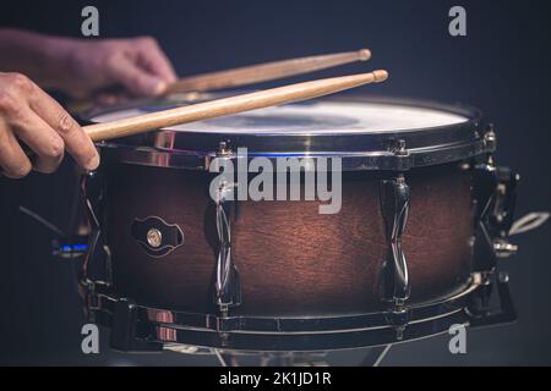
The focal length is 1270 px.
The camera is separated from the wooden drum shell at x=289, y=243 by 117.7 cm.
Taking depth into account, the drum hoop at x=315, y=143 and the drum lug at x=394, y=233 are 11.5 cm apart.
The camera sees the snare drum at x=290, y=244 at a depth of 117.7 cm.
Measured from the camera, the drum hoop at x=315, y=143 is 116.3 cm away.
